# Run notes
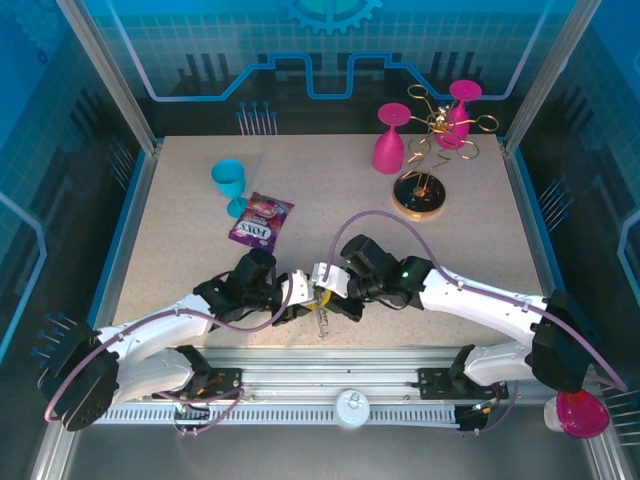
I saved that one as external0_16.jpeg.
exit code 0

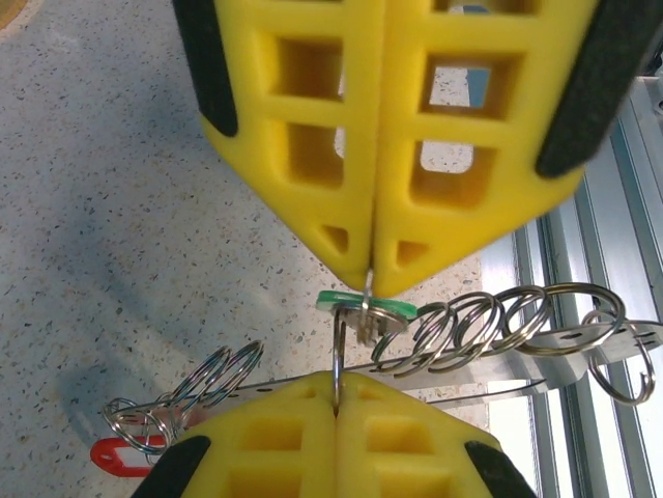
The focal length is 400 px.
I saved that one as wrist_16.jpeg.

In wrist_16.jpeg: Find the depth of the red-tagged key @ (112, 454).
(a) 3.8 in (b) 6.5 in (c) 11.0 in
b
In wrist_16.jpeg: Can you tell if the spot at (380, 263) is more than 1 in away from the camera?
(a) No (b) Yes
b
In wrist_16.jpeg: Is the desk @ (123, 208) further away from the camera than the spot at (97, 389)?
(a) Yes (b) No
a
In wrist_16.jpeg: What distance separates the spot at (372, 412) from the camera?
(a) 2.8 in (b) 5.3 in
a
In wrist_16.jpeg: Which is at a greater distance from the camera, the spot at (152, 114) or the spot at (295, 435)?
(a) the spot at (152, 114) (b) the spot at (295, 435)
a
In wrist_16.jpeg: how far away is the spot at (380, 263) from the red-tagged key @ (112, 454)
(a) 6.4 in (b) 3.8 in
a
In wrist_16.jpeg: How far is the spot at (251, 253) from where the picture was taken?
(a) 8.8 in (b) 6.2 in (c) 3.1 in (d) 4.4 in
a
